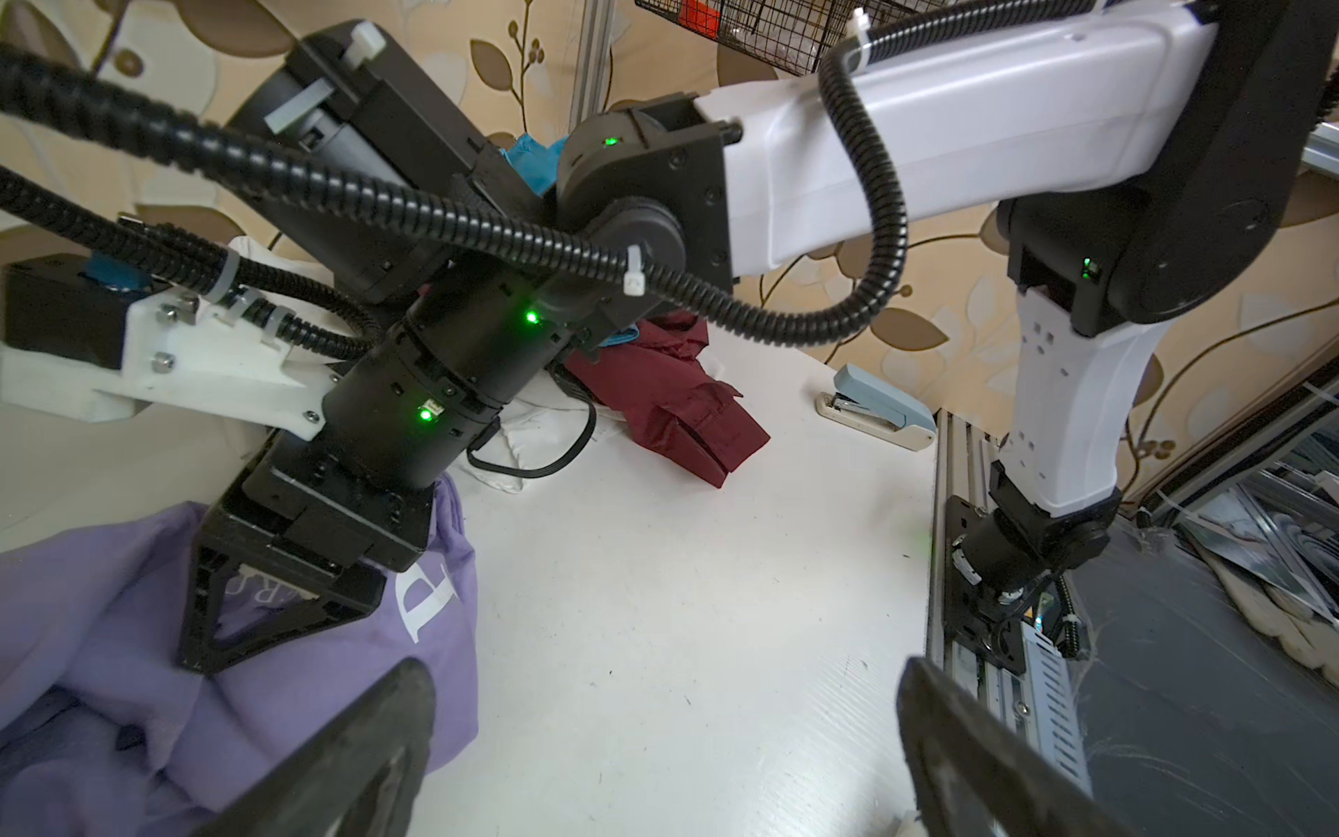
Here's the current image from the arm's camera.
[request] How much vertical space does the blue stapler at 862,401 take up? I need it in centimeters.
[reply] 6.1 cm.
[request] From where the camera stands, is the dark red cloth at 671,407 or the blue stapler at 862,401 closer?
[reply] The dark red cloth.
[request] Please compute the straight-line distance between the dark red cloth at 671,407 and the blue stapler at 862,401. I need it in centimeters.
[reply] 28.2 cm.
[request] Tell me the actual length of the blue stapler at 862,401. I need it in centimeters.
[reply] 14.1 cm.
